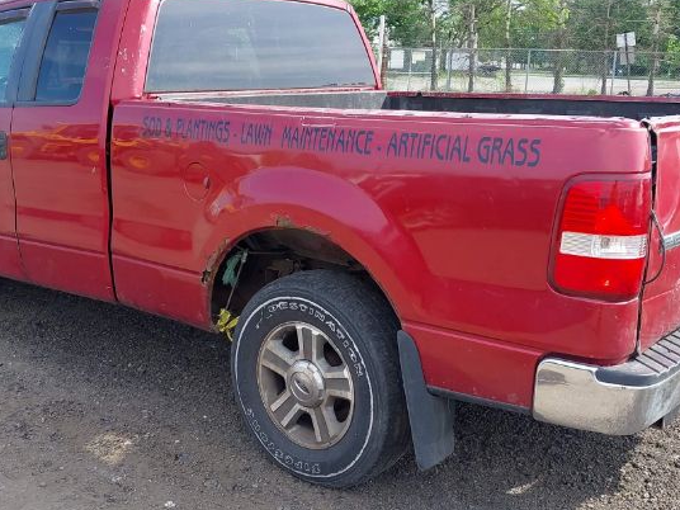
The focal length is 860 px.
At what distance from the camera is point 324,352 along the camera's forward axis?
339 cm

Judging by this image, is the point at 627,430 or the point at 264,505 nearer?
the point at 627,430

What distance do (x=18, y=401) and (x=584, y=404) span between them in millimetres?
2883

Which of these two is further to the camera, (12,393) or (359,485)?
(12,393)

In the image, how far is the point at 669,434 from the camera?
3.92 m

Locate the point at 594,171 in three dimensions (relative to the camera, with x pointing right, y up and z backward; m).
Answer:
(0.75, 0.24, -2.54)

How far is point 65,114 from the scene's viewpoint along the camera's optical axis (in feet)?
13.6

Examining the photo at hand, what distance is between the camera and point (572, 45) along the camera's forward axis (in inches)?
1475

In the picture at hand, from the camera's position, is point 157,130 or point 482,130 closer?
point 482,130

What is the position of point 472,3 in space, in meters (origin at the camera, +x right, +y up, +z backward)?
(4.54, 8.63, -29.66)

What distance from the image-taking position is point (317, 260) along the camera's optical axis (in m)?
3.71

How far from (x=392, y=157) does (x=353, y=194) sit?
0.22 m

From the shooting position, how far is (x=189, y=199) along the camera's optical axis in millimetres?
3681

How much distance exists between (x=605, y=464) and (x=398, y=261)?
142 cm

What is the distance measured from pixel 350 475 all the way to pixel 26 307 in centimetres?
331

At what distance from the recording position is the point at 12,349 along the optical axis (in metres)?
5.01

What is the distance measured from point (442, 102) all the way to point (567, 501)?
9.06 feet

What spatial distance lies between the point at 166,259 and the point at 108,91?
85 centimetres

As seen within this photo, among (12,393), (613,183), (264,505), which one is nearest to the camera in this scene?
(613,183)

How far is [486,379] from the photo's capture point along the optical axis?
2890 mm

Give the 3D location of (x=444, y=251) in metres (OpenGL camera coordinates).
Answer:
(0.35, 0.01, -2.89)

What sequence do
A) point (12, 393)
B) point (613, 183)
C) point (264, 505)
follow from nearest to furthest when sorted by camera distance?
point (613, 183), point (264, 505), point (12, 393)

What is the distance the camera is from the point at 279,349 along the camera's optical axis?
138 inches
